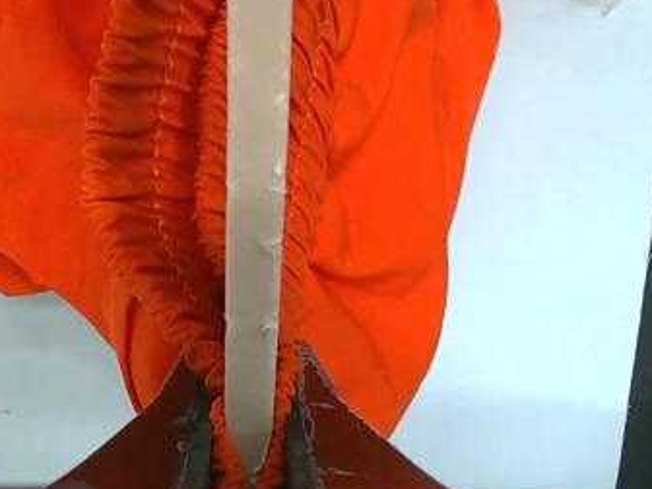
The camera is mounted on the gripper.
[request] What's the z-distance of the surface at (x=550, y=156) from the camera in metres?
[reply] 0.327
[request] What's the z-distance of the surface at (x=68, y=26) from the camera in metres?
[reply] 0.262
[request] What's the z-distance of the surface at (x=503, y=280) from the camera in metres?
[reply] 0.340
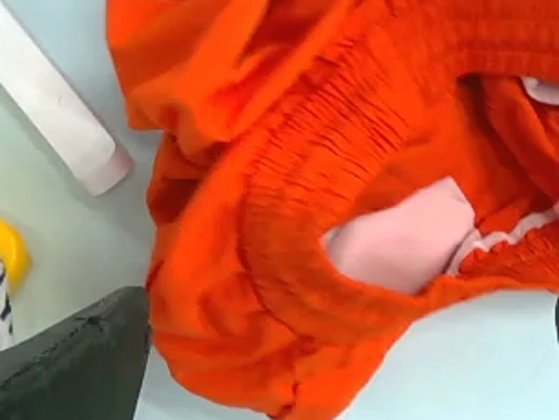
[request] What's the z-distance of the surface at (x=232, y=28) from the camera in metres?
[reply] 0.283
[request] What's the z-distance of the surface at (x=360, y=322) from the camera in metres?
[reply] 0.299
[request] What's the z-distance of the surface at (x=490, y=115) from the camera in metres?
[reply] 0.376
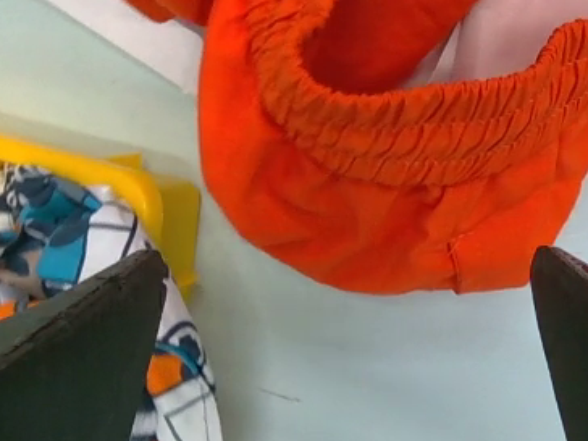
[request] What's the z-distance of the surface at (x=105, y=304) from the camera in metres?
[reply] 0.120
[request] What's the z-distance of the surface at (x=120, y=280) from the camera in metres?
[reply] 0.128
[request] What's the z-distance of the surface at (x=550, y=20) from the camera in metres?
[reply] 0.221
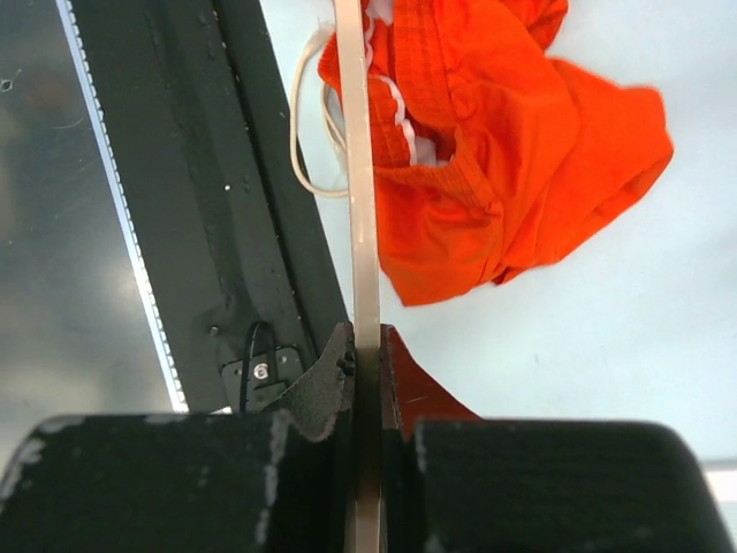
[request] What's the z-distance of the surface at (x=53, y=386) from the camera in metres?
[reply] 0.388
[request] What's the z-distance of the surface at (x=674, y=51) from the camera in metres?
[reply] 0.449
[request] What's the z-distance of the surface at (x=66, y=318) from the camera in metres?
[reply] 0.390
